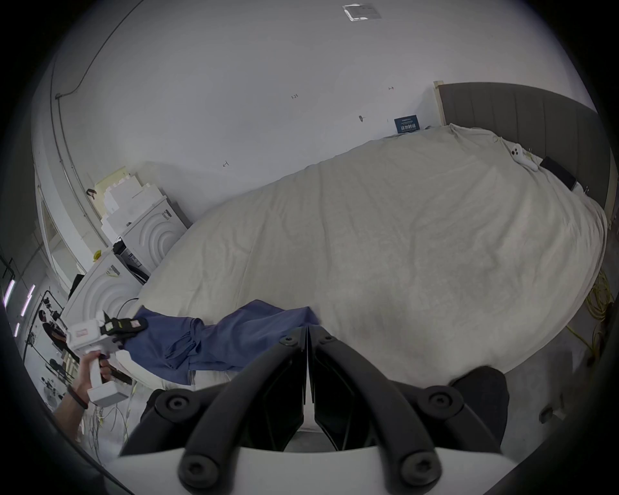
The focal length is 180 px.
the bed seen at (386,234)/the blue shirt seen at (231,337) closer to camera - The blue shirt.
deeper of point (228,213) and point (392,296) - Point (228,213).
straight-line distance the blue shirt seen at (231,337) to the bed seen at (386,234) - 0.361 m.
